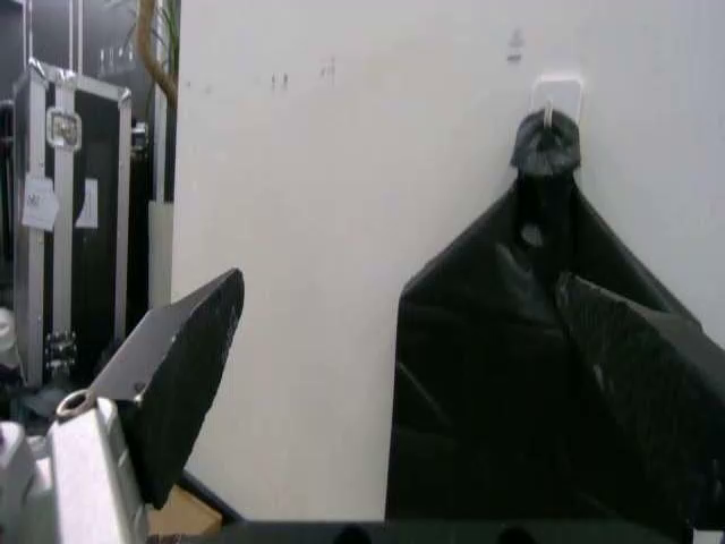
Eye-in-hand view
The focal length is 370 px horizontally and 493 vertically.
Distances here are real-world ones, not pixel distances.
The estimated distance from point (158, 266) to point (313, 113) is 30.4 in.
Seen from the camera, the black case at pixel (51, 217) lies at a depth of 39.6 in.
Seen from the camera, point (366, 411) lies at a depth of 21.7 in.
The camera sees point (158, 266) at a depth of 44.1 in.
Out of point (548, 316) and point (451, 81), closest to the camera is point (548, 316).
The camera sees point (449, 74) at a depth of 18.6 in.
